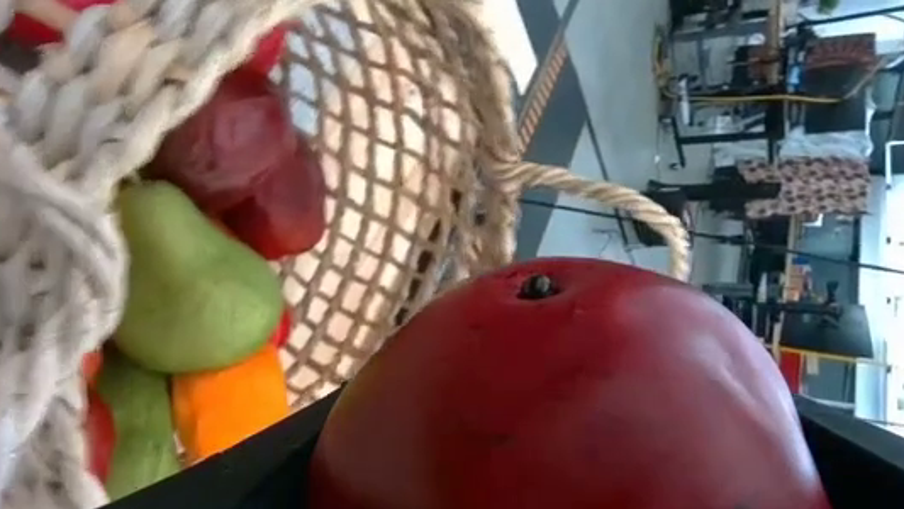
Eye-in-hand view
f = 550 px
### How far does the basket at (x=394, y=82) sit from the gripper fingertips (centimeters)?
approx 32.1cm

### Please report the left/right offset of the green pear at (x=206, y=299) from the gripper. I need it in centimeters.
Roughly 16.2cm left for the green pear at (x=206, y=299).

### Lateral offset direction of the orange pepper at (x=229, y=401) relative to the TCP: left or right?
Should be left.

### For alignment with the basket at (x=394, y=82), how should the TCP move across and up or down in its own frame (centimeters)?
Go 9.1cm left and 6.8cm up.

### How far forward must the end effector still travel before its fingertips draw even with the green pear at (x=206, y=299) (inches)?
6.2in.

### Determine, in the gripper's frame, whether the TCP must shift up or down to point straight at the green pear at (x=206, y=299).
It's down.

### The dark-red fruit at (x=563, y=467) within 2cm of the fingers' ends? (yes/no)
No.

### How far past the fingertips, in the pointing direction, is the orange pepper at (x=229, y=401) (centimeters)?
Approximately 15.8cm.

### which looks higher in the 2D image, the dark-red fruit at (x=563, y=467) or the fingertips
In the 2D image, the fingertips appear higher than the dark-red fruit at (x=563, y=467).

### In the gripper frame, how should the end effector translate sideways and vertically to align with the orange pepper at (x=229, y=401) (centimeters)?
Move 16.1cm left and 9.2cm down.

